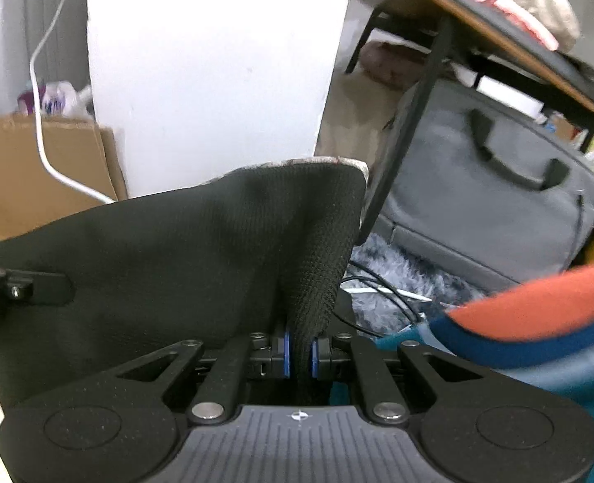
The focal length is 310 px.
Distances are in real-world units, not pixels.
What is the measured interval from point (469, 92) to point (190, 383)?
18.33 inches

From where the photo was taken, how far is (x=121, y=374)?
66 mm

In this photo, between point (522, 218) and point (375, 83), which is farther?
point (375, 83)

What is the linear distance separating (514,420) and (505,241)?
0.45m

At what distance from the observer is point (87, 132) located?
23.5cm

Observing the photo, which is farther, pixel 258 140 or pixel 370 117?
pixel 370 117

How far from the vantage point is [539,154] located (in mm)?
335

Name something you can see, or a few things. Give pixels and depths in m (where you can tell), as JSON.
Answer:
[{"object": "grey bag", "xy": [491, 199], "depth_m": 0.386}, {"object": "dark shelf", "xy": [512, 46], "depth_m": 0.227}, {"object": "black garment", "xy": [205, 265]}]

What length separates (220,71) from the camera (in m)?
0.21

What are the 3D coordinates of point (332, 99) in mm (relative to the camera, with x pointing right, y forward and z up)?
(65, 536, 267)

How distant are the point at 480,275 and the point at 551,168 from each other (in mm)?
213

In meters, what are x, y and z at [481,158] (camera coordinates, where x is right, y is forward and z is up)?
(0.258, 0.370, 0.118)

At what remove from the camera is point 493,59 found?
404 millimetres

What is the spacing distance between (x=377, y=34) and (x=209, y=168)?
55.3 cm

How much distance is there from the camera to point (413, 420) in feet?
0.18

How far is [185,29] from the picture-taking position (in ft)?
0.60

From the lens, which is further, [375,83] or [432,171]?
[375,83]

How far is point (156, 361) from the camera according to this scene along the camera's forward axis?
0.249 feet
